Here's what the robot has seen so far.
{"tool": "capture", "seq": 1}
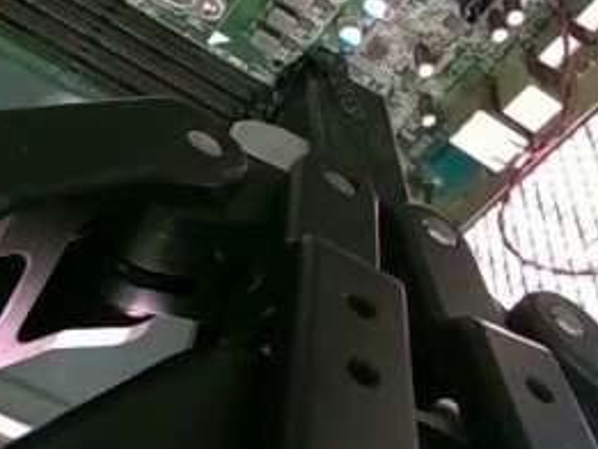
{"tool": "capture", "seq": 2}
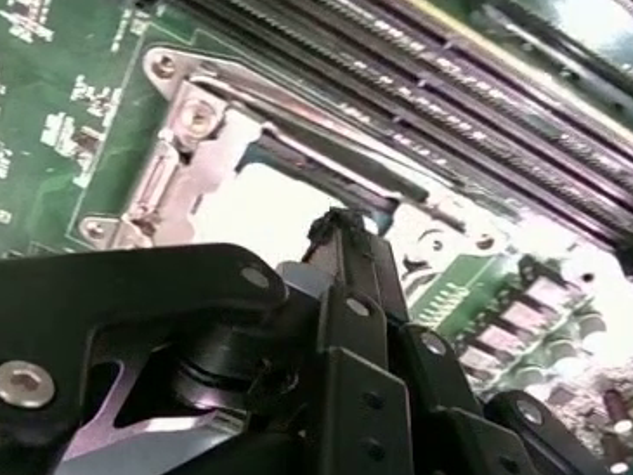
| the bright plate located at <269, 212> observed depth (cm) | 18.2 |
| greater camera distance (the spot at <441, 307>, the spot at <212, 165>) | spot at <441, 307> |
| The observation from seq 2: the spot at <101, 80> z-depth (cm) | 17.3 |
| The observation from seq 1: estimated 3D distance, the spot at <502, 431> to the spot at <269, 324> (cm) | 2.6 |
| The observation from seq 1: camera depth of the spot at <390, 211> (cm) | 13.1 |
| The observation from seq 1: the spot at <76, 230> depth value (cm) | 10.3 |
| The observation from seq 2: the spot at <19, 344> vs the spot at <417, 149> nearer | spot at <19, 344> |
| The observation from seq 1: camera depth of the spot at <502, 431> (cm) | 9.0 |
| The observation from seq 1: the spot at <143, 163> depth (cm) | 10.6 |
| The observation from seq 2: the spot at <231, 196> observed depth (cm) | 18.1 |
